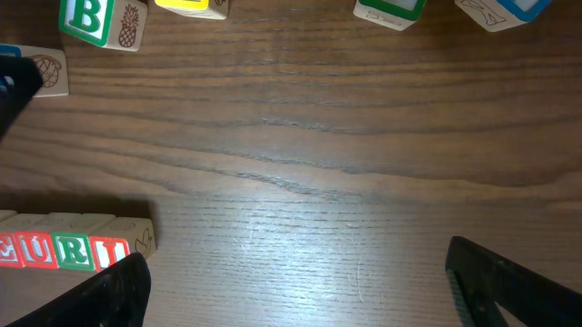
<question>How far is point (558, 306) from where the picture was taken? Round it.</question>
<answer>That's 2 in.</answer>
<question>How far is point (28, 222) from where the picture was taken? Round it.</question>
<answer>That's 9 in.</answer>
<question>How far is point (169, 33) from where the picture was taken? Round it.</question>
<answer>That's 7 in.</answer>
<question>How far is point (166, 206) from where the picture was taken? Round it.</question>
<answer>That's 9 in.</answer>
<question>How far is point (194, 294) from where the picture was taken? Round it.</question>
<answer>That's 10 in.</answer>
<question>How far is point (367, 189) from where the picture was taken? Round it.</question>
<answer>That's 8 in.</answer>
